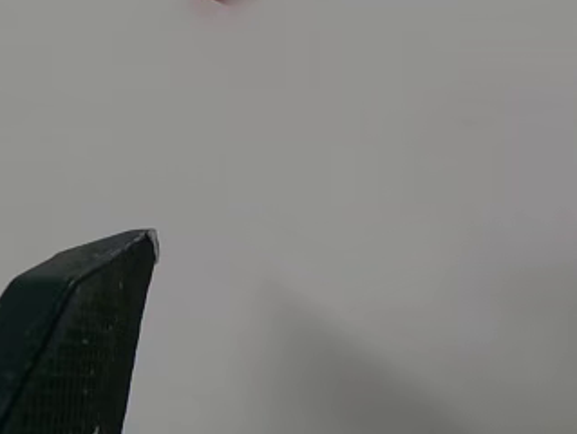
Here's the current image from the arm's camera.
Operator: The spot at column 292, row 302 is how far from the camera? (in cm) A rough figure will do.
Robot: 15 cm
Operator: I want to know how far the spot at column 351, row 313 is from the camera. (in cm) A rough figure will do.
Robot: 15 cm
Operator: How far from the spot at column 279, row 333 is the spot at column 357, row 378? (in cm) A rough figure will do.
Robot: 2 cm
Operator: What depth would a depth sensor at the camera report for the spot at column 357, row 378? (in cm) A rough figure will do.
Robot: 14 cm
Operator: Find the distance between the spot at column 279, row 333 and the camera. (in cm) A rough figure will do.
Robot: 15 cm
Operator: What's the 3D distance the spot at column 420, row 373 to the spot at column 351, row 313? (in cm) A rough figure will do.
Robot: 2 cm
